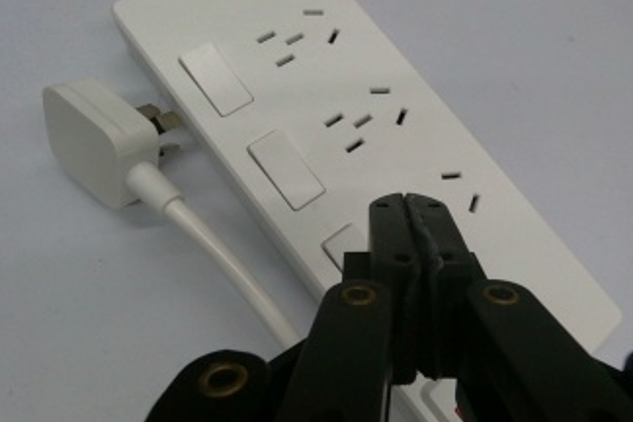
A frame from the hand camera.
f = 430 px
**Give your best guess for how wide the white switch at (206, 67) is. Use cm. Number only.**
1.3

**I want to know how far the power strip at (325, 124) is from the white switch at (206, 67). Use cm. Number only.**
4.9

